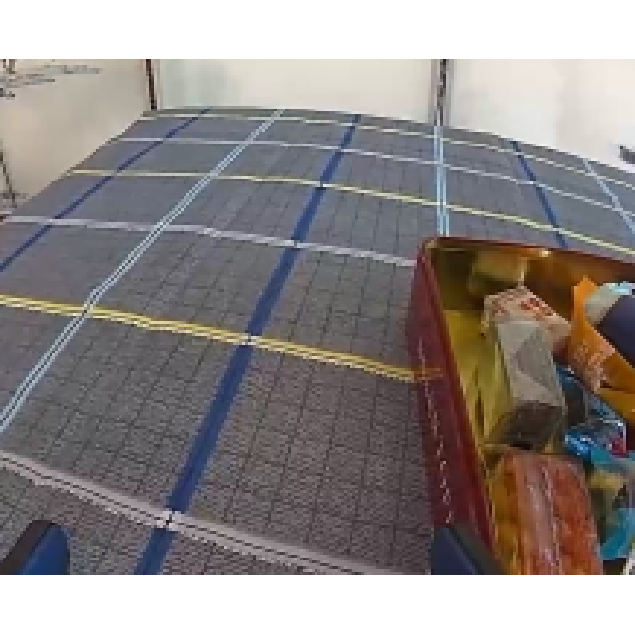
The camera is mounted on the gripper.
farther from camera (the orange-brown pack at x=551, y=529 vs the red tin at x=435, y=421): red tin
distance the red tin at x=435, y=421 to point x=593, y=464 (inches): 3
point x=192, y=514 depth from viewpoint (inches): 7
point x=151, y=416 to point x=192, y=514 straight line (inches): 2
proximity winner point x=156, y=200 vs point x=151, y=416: point x=151, y=416
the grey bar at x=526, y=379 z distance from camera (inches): 8
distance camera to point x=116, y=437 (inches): 8
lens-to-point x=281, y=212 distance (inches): 15
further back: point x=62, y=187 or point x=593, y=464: point x=62, y=187
